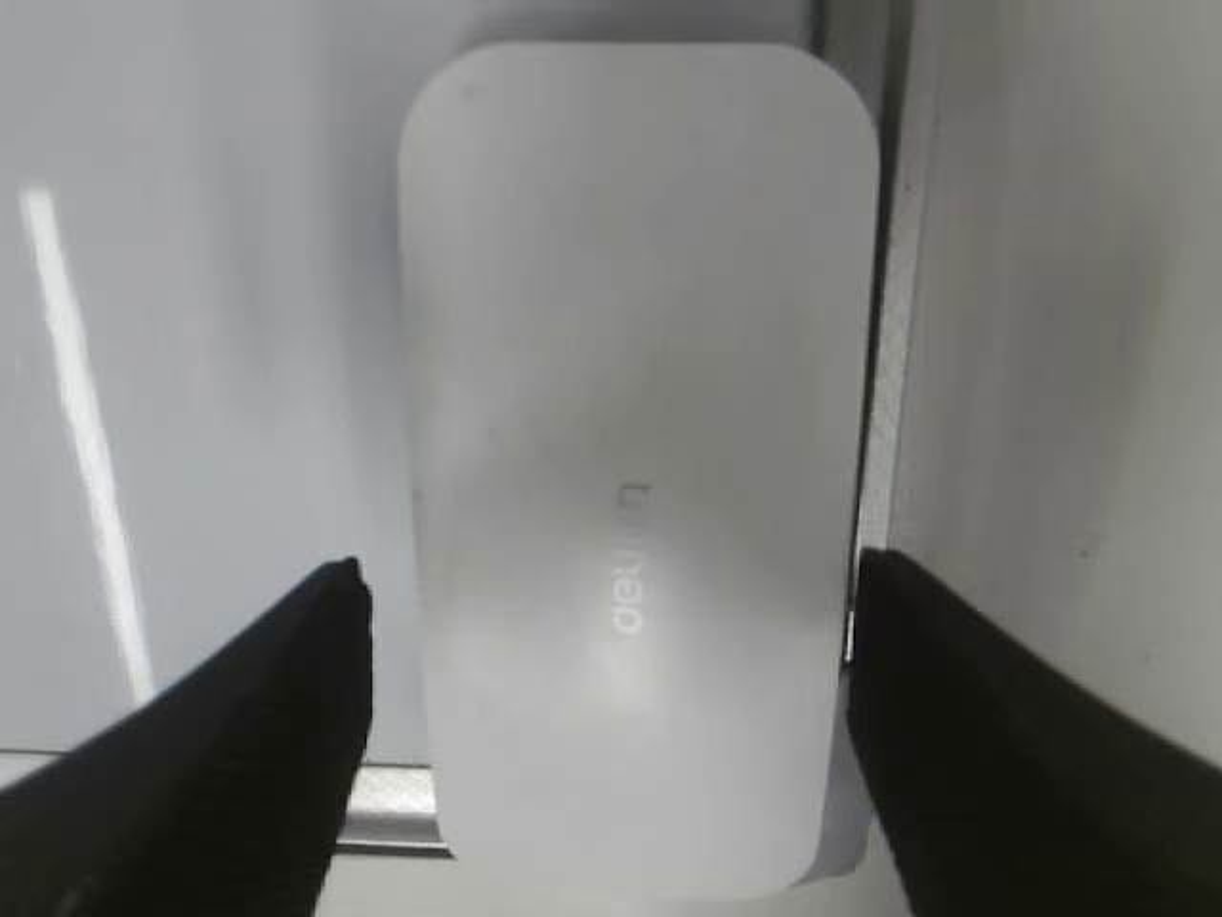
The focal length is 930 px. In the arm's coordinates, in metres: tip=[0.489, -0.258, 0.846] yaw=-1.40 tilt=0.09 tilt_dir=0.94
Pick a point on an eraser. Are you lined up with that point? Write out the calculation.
Eraser: pixel (640, 461)
Where the gripper would land: (609, 576)
Gap right in the picture ~ 0.004 m
Gap up in the picture ~ 0.017 m
Picture right, in the arm's axes = (cos(yaw), sin(yaw)) = (cos(-1.40), sin(-1.40)) = (0.170, -0.985)
Picture up, in the arm's axes = (-sin(yaw), cos(yaw)) = (0.985, 0.170)
Move = gap right * picture right + gap up * picture up = 0.004 * (0.170, -0.985) + 0.017 * (0.985, 0.170) = (0.017, -0.001) m
Target = tip + move = (0.489, -0.258) + (0.017, -0.001) = (0.506, -0.259) m
Distance to move = sqrt(0.017**2 + (-0.001)**2) = 0.017 m
Lined up (within 0.02 m)? 0.017 < 0.02, so yes
